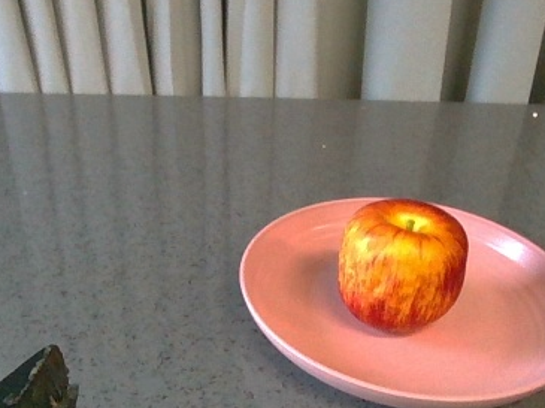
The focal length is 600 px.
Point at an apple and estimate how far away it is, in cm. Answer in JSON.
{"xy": [405, 248], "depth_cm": 30.0}
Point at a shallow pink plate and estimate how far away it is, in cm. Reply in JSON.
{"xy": [503, 342], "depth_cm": 33.0}
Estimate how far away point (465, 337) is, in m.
0.33
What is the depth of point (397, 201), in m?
0.34
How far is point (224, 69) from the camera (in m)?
0.72
